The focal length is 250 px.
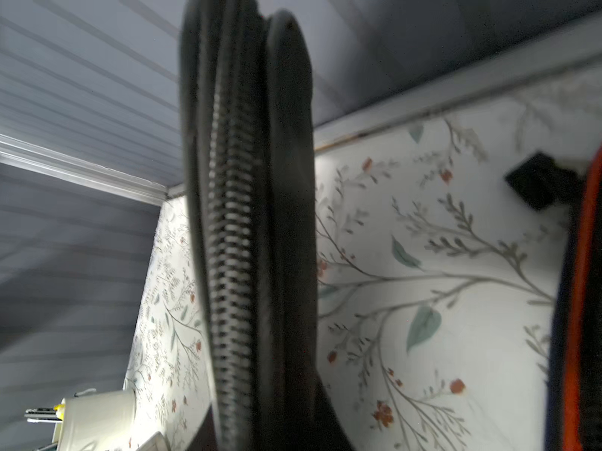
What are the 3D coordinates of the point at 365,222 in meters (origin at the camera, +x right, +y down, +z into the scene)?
(0.049, -0.003, 0.204)

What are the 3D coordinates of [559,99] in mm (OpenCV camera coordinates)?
(130, -60, 142)

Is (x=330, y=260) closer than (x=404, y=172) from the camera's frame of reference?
No

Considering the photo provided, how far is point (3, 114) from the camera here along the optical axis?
0.355m

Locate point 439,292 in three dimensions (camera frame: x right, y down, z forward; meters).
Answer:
(0.082, 0.037, 0.161)

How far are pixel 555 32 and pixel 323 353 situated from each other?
0.234 metres

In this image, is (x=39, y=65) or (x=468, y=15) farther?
(x=39, y=65)

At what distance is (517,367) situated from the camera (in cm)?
13.3

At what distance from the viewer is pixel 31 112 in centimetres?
33.8

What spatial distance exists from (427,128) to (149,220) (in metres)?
0.696

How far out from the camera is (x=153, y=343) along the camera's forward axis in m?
0.473

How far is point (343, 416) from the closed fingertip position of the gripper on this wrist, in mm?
126

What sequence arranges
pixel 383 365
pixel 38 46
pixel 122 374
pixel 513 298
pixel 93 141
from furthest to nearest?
pixel 122 374 > pixel 93 141 > pixel 38 46 > pixel 383 365 > pixel 513 298

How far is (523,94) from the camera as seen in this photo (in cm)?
15.2

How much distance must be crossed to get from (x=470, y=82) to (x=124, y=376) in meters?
0.838

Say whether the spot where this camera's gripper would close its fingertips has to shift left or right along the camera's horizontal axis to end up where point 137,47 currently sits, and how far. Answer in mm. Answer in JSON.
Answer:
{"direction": "left", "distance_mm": 129}

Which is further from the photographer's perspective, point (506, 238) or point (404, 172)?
point (404, 172)

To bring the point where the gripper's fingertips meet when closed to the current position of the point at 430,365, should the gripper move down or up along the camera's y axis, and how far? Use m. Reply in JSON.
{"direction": "down", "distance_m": 0.026}

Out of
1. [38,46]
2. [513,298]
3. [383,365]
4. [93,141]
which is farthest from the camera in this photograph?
[93,141]

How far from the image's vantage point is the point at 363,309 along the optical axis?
19.2 cm

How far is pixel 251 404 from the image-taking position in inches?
1.91

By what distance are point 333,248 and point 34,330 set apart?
68.8 centimetres

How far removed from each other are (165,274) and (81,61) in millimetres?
372

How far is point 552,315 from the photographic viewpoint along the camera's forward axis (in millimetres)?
129

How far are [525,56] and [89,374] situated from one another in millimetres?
857

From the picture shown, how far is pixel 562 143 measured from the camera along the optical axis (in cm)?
13.8

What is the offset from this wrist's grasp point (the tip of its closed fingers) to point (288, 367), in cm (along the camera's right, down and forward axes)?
(0.6, -2.1, -4.1)
